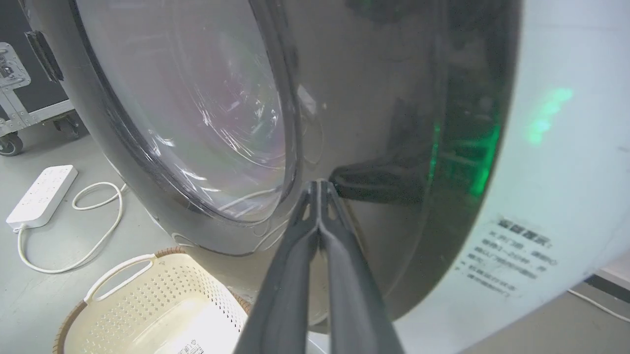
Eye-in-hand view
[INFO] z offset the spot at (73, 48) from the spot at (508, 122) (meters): 0.181
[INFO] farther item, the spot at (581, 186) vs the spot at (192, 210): spot at (192, 210)
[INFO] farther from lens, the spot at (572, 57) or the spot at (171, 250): spot at (171, 250)
